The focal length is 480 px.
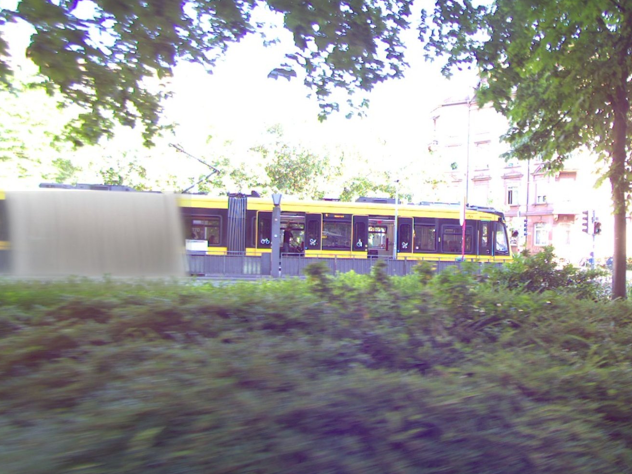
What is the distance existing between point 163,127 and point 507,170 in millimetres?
41483

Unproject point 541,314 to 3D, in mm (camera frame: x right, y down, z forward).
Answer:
(2444, 808, 4881)

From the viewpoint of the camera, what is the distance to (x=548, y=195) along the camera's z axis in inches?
1606

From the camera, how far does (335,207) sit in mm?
21285

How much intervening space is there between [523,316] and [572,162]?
40.9 metres

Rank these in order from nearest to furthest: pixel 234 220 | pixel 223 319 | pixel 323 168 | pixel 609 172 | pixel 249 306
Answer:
1. pixel 223 319
2. pixel 249 306
3. pixel 609 172
4. pixel 234 220
5. pixel 323 168

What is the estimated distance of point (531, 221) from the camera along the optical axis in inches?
1670

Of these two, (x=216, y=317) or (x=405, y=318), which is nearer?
(x=405, y=318)

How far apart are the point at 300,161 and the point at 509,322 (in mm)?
33170

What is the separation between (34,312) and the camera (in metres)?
5.15

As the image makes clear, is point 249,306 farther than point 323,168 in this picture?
No

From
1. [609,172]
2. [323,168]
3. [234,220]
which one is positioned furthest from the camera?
[323,168]

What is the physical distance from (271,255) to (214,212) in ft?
12.2

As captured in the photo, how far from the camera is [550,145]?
7.15 m

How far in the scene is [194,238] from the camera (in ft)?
62.2

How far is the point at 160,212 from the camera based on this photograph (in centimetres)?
1933

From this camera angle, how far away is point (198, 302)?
4672mm

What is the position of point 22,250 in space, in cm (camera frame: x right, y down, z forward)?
(-1046, 50, 1864)

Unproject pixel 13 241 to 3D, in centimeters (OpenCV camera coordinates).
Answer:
(-1070, 17, 1861)

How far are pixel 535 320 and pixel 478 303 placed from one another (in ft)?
3.34

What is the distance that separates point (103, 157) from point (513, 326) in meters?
37.7

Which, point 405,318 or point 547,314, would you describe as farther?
point 547,314

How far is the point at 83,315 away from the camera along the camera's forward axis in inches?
200
